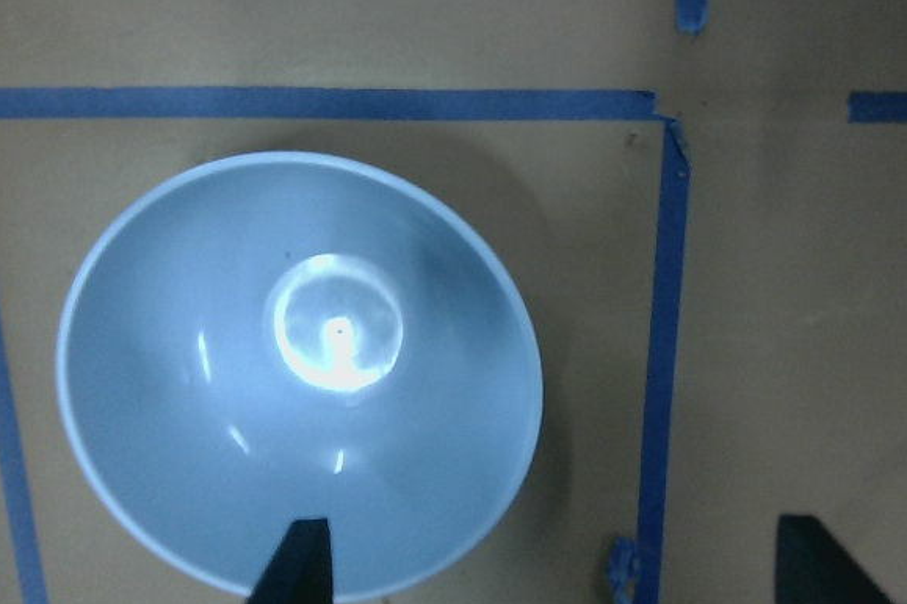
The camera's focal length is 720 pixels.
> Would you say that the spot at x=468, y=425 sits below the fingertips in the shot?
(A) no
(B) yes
A
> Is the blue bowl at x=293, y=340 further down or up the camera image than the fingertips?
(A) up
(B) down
A
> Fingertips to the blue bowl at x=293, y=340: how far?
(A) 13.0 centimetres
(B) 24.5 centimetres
A
